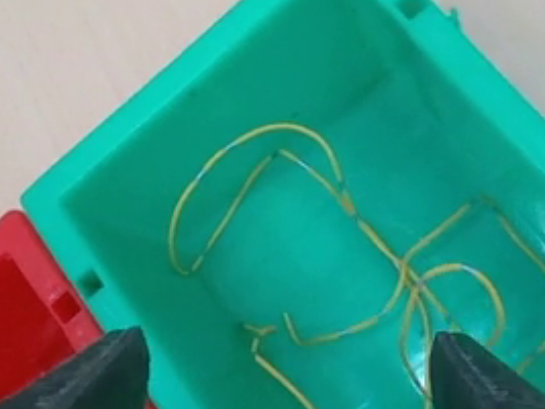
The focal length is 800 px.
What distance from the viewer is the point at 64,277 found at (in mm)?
221

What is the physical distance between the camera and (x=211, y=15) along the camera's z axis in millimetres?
312

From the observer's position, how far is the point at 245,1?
225mm

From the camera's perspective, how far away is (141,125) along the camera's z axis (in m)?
0.228

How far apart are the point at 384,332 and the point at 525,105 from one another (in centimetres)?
10.4

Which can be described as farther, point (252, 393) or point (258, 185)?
point (258, 185)

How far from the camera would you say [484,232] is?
0.259 metres

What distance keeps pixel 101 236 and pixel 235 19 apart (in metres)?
0.072

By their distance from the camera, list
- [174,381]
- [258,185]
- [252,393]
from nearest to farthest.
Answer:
[174,381] < [252,393] < [258,185]

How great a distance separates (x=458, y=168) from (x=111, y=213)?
4.47 inches

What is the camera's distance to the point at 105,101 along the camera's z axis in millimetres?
320

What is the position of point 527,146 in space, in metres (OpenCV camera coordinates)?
(0.059, -0.013, 0.184)

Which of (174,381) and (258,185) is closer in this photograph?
(174,381)

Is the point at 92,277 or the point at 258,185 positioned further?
the point at 258,185

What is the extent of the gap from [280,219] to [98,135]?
77mm

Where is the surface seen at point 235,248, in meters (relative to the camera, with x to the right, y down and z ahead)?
(-0.013, 0.016, 0.287)

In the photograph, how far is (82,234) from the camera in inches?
8.81

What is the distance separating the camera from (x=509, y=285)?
253 mm

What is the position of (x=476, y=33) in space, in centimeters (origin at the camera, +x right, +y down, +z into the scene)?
(7.0, -5.8, 27.6)

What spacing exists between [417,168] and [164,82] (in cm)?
9.2

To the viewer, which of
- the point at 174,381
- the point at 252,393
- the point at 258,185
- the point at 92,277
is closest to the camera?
the point at 174,381

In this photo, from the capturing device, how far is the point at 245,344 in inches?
10.81
